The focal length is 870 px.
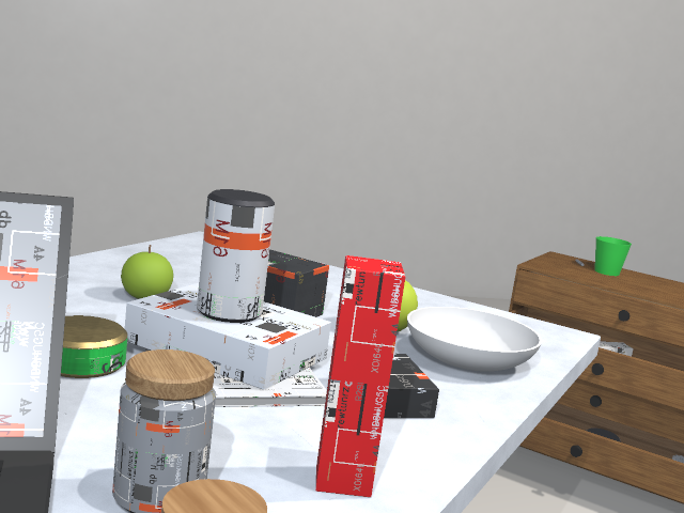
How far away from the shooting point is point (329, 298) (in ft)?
3.837

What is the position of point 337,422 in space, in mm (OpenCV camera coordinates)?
(-4, 123, 648)

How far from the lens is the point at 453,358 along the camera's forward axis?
937 millimetres

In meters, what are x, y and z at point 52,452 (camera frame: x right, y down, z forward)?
(-0.213, 0.144, 0.644)

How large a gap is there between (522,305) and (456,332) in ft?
4.104

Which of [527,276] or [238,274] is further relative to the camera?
[527,276]

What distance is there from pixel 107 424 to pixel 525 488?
5.110 ft

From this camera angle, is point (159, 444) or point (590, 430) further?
point (590, 430)

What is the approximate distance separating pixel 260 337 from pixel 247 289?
0.171 ft

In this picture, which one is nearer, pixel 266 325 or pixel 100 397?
pixel 100 397

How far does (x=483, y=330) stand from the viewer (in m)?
1.056

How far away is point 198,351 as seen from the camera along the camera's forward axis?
841mm

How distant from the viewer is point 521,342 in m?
1.021

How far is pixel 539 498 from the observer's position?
80.58 inches

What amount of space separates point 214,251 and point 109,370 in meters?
0.148

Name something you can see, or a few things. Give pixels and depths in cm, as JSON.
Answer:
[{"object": "jar", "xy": [162, 426], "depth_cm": 57.3}, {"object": "can", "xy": [92, 346], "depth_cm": 80.0}, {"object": "box", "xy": [230, 344], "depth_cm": 82.2}]

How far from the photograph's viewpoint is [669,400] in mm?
1925

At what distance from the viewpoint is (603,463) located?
1.977m
